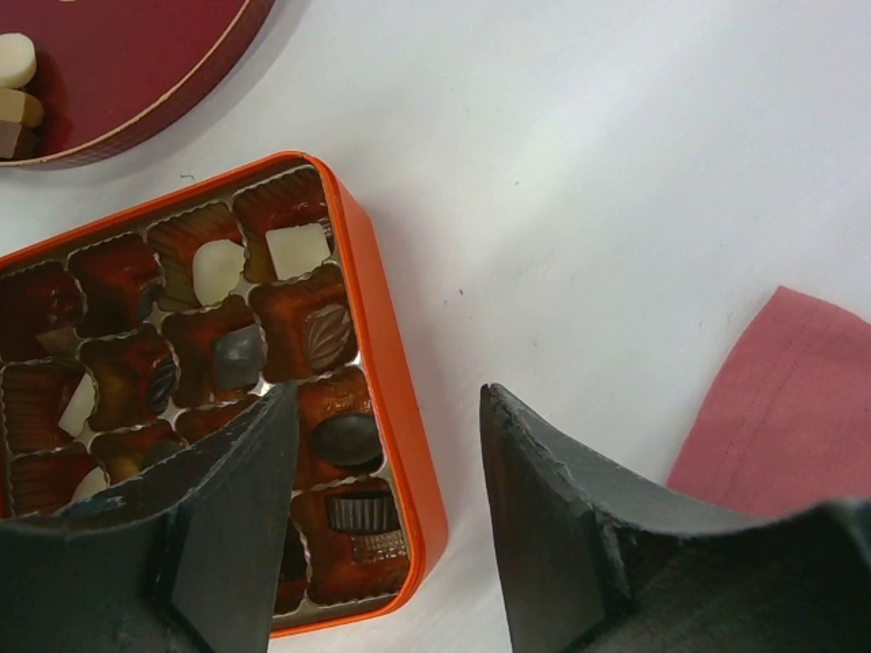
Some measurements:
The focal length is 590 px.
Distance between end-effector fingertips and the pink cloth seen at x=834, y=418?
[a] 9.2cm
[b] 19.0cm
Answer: b
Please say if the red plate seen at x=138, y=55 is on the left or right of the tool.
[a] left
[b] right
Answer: a
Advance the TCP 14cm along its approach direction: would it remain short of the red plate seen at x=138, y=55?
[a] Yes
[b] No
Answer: a
